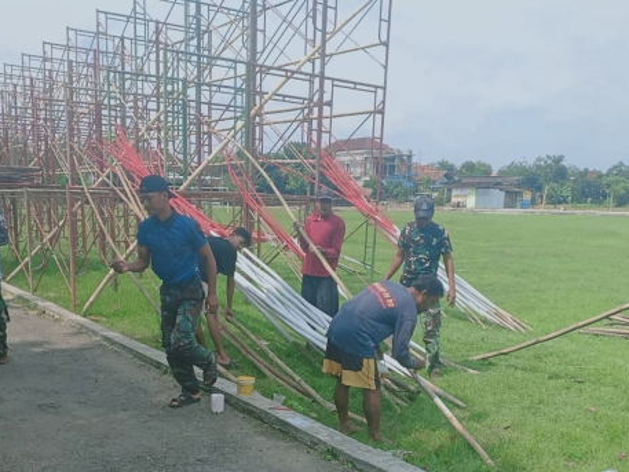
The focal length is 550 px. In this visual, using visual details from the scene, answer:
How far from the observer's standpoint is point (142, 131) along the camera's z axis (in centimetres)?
964

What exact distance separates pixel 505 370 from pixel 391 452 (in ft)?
8.44

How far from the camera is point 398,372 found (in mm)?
4827

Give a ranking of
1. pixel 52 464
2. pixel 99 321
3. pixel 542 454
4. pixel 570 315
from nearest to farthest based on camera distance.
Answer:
1. pixel 52 464
2. pixel 542 454
3. pixel 99 321
4. pixel 570 315

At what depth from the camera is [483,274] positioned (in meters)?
12.7

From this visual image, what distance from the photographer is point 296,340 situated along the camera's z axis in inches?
236

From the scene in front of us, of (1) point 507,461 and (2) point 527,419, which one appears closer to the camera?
(1) point 507,461

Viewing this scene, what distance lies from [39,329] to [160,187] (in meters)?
3.51

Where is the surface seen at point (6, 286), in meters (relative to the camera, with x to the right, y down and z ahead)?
(-4.96, 0.82, 8.65)

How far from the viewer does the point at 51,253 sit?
369 inches

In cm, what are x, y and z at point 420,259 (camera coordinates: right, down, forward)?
(102, 23, 545)

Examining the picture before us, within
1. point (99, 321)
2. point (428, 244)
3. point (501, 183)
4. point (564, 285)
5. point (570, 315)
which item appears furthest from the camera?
point (501, 183)

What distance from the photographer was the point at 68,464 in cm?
320

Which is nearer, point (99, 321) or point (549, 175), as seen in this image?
point (99, 321)

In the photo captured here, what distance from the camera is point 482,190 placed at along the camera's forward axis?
202 ft

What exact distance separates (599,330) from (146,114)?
8847mm

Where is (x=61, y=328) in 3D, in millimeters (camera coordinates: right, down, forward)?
(-2992, 1090, 6387)

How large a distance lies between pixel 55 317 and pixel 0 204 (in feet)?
24.7

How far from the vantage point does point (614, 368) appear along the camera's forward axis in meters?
5.83

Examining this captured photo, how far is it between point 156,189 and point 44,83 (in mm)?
13949

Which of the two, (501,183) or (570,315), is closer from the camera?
(570,315)

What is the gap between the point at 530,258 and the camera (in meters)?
16.0

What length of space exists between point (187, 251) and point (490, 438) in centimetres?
255
